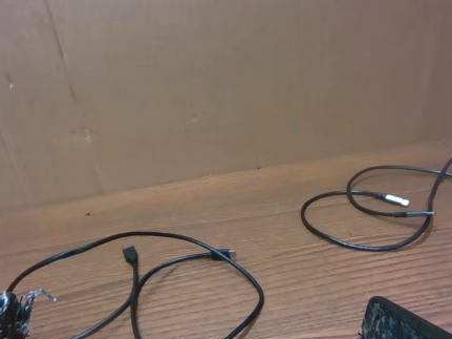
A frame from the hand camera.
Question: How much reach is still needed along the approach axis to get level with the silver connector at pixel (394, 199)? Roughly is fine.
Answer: 33cm

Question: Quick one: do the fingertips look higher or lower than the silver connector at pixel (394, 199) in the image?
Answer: lower

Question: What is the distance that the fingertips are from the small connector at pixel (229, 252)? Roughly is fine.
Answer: 32cm

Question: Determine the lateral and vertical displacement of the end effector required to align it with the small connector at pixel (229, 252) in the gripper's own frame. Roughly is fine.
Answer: right 3cm, down 17cm

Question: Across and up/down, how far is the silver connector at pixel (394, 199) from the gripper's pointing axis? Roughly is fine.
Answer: right 26cm, down 13cm

